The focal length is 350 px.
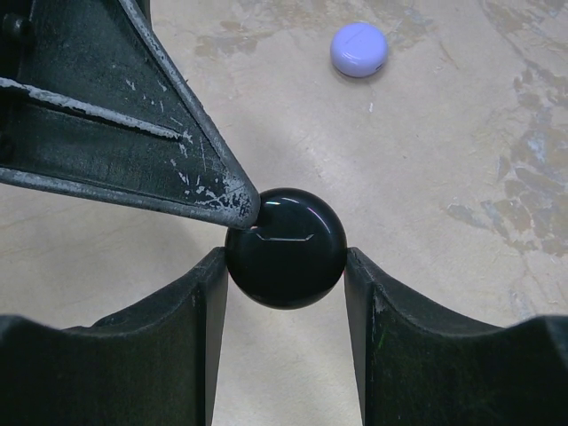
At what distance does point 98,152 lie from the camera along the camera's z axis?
10.1cm

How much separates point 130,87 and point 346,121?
22.1cm

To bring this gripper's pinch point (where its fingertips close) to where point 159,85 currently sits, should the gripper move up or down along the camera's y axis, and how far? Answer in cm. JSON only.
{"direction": "up", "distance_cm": 5.5}

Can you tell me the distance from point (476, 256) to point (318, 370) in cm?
14.3

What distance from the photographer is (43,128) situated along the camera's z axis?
9.6 cm

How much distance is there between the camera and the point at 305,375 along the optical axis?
239 mm

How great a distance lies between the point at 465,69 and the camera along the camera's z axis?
30.7 cm

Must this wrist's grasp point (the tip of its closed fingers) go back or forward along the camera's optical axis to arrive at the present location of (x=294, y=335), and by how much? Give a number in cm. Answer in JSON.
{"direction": "forward", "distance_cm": 9.8}

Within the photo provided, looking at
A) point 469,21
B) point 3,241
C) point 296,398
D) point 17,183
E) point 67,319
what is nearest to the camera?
point 17,183

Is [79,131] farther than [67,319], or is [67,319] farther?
[67,319]

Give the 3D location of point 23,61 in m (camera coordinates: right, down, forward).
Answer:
(-0.073, -0.043, 0.094)

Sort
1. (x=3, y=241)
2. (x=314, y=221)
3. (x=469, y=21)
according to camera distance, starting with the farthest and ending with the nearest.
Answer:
(x=469, y=21)
(x=3, y=241)
(x=314, y=221)

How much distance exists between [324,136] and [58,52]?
219 mm

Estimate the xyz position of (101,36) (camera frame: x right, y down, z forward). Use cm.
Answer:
(-5.4, -5.2, 9.8)

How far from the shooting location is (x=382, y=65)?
303mm

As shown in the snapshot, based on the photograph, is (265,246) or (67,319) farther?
(67,319)

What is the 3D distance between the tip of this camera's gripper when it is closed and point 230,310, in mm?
124

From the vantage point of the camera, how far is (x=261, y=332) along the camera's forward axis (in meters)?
0.249

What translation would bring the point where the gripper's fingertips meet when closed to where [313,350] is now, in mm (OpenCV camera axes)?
(18, 77, 94)

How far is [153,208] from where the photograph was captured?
0.104m

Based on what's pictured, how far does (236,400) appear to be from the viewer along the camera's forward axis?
23.6cm

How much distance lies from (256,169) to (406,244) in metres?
0.132

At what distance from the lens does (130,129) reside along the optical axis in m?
0.101

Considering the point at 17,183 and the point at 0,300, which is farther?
the point at 0,300

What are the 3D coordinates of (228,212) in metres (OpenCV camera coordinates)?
(-0.020, -0.002, 0.113)

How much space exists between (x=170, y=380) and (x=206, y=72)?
0.975 ft

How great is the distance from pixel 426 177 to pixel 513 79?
0.127 metres
